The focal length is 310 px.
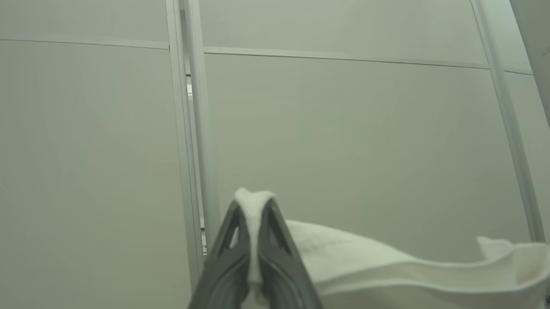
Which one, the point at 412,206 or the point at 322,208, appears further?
the point at 412,206

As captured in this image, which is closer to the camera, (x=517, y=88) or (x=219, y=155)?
(x=219, y=155)

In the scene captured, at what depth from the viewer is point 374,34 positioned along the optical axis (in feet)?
2.978

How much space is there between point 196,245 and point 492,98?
99.4cm

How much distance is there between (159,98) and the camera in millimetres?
695

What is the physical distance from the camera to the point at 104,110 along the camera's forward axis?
0.647 m

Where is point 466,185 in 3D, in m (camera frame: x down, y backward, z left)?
(0.088, -0.900, -0.539)

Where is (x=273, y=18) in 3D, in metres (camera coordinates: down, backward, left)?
(-0.341, -0.819, 0.005)

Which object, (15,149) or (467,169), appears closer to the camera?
(15,149)

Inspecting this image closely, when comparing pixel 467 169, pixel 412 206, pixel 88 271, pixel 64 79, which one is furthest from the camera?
pixel 467 169

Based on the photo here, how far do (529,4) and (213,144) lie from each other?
33.84 inches

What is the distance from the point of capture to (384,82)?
89.4cm

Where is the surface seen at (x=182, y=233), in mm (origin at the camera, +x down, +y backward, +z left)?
(165, -632, 192)

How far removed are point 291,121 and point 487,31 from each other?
730 millimetres

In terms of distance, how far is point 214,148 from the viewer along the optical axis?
69.7 centimetres

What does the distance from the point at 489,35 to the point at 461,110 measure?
269 mm

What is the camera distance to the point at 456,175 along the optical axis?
0.897 metres

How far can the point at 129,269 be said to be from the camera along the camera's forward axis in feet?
1.896

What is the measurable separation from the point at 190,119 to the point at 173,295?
0.378m

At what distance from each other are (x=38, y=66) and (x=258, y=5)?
0.516m

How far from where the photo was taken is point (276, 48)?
800 millimetres

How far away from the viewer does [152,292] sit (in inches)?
22.88

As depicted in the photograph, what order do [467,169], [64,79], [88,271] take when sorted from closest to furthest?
[88,271] → [64,79] → [467,169]
